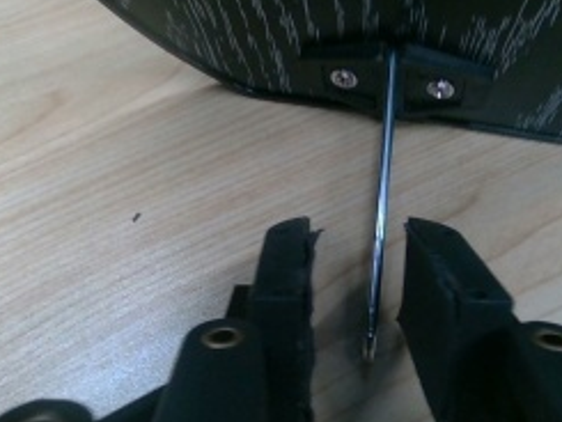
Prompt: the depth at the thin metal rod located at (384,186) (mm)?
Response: Maybe 124 millimeters.

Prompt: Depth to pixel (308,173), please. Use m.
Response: Close to 0.136 meters.

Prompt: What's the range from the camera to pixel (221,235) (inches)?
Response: Approximately 5.0 inches.

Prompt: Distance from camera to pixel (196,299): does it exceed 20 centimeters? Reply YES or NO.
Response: NO

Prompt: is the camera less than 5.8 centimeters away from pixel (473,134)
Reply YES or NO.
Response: NO

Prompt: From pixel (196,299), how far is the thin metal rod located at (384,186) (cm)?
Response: Roughly 5.4 centimeters in a straight line.

